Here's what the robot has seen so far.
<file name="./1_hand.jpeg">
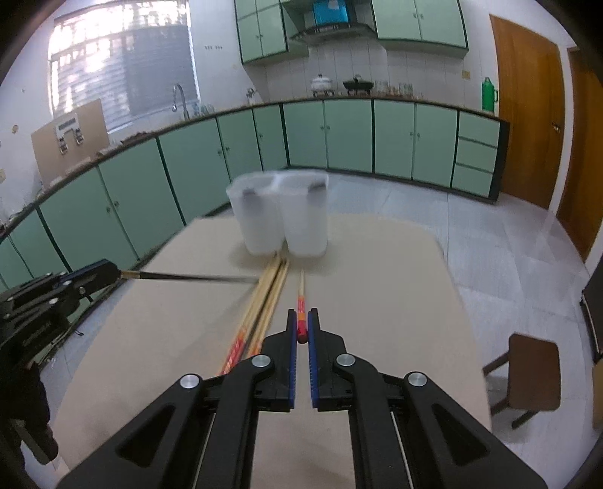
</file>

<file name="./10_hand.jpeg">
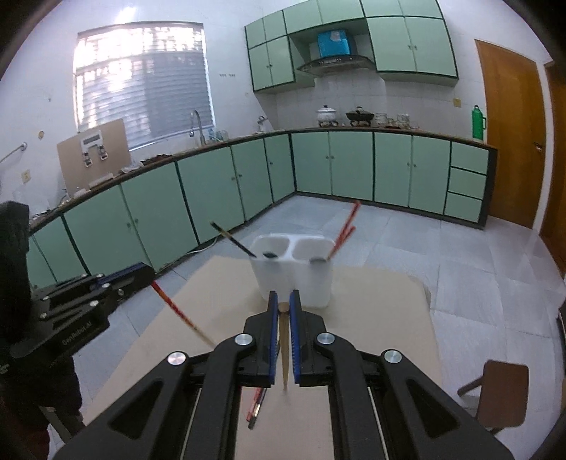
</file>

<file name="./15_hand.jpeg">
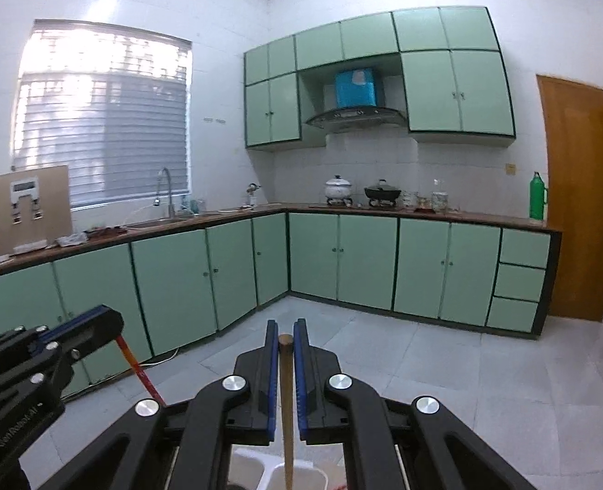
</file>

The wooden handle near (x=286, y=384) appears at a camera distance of 111 mm.
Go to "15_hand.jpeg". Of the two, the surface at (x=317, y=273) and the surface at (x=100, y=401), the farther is the surface at (x=317, y=273).
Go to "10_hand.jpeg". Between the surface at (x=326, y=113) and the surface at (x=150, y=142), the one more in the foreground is the surface at (x=150, y=142).
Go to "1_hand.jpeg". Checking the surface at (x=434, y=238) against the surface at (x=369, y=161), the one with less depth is the surface at (x=434, y=238).
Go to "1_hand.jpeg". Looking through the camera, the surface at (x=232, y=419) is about 47 mm away.
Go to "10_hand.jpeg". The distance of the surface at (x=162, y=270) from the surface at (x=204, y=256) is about 355 mm.
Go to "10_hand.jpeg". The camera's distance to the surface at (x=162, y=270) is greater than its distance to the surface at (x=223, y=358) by 1390 mm.
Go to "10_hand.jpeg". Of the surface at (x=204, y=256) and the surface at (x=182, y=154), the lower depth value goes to the surface at (x=182, y=154).
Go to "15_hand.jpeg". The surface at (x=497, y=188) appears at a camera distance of 1853 mm.
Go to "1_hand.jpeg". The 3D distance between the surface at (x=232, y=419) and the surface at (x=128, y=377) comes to 306 mm.
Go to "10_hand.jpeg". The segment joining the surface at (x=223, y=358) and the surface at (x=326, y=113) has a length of 2469 mm.
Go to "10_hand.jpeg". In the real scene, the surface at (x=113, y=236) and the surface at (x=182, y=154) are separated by 739 mm, point to point.
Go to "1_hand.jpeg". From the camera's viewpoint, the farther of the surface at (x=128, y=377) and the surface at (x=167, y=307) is the surface at (x=167, y=307).
